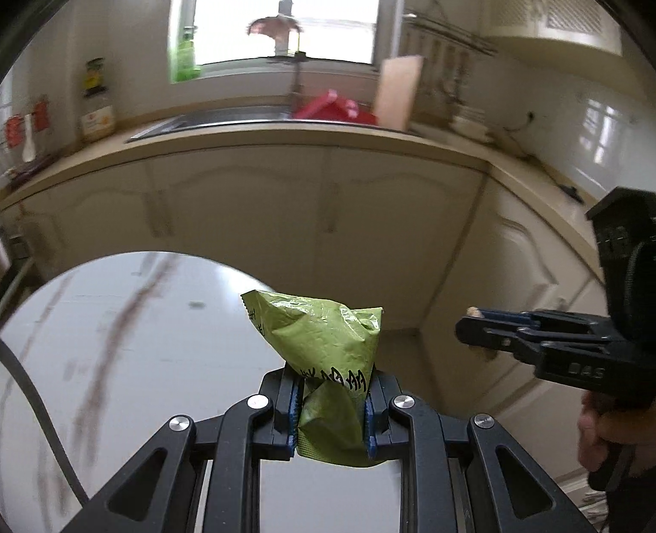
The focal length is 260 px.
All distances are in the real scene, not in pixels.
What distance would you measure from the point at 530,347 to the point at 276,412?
0.14 meters

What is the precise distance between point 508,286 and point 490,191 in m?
0.26

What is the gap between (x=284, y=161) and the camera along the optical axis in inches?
21.58

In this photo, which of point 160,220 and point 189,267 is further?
point 160,220

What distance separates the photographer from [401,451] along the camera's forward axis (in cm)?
6.8

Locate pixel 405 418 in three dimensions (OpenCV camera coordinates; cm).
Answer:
(2.4, 4.7, 7.3)

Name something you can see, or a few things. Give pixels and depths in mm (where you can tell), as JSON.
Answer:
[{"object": "sink", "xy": [224, 117]}, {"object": "cutting board", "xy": [398, 92], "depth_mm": 677}, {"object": "peel", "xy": [473, 312]}, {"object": "round white table", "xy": [134, 327], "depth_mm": 225}, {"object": "red bowl", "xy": [336, 111], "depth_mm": 669}, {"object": "crumpled green snack wrapper", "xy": [327, 348], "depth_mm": 94}]

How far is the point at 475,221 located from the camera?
711 millimetres

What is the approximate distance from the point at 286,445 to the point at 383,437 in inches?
1.18

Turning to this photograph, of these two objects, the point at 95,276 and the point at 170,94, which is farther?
the point at 170,94

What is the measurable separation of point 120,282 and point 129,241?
0.44m

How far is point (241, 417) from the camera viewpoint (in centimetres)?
7.2

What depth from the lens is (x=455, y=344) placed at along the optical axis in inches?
32.47

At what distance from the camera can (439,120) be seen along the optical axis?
100.2 centimetres

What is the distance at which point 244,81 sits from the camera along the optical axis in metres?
0.85

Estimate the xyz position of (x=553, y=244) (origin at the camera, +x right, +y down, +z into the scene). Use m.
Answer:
(0.493, -0.059, 0.443)

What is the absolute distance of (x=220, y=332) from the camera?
0.780 feet

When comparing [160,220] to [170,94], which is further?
[170,94]
